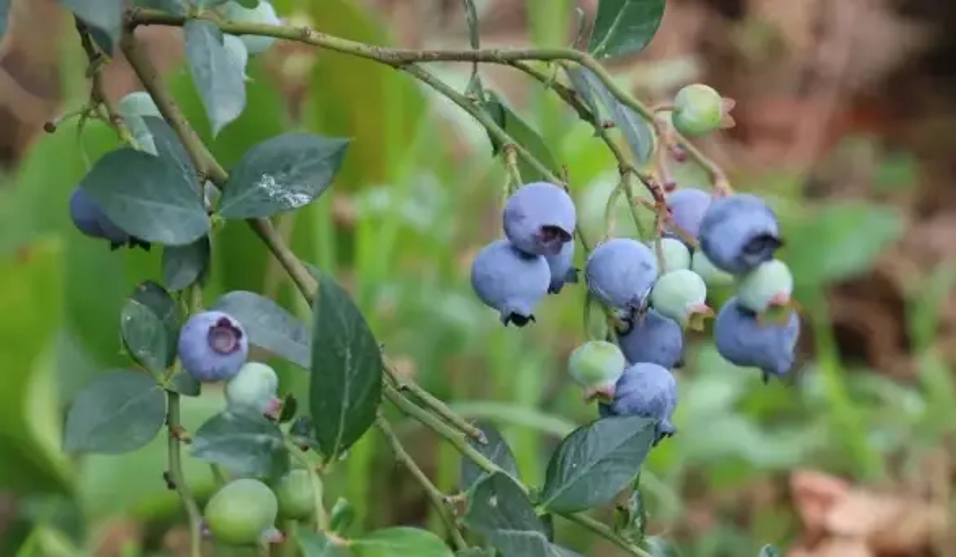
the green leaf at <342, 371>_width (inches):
0.4
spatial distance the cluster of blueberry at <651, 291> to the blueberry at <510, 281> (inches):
0.9
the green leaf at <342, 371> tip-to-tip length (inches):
1.1
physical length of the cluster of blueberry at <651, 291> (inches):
2.1
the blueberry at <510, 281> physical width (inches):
0.6
